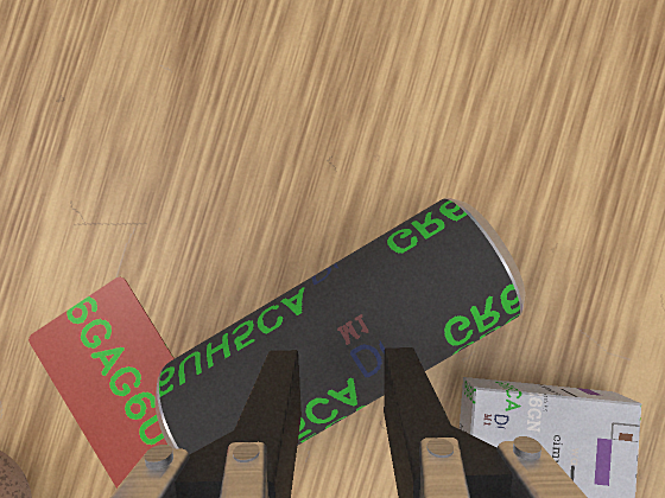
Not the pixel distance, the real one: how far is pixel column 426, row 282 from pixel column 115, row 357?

14.9 cm

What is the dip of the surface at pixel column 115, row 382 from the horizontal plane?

0°

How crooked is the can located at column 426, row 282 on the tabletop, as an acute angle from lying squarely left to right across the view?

31°

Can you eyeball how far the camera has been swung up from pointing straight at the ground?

7°

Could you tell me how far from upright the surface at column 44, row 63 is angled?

90°

